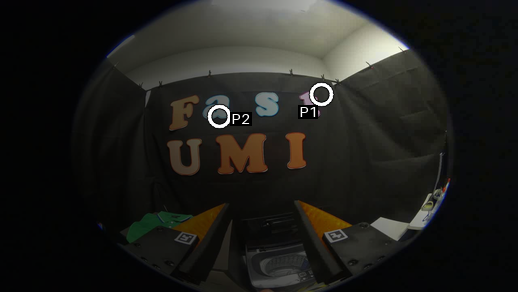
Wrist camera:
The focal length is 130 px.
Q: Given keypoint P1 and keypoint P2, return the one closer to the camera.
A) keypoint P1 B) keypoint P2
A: B
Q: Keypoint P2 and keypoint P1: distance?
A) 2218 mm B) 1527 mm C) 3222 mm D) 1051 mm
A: D
